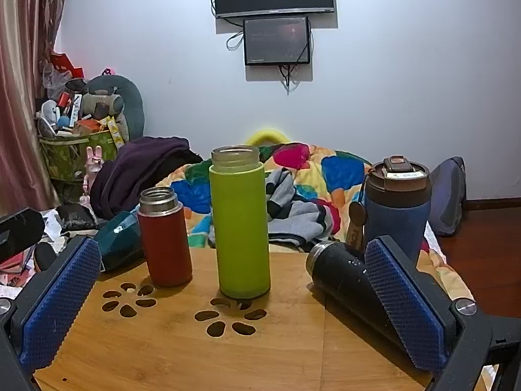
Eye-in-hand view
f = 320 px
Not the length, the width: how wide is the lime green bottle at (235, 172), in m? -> 0.059 m.
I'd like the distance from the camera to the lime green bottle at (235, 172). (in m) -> 0.330 m.
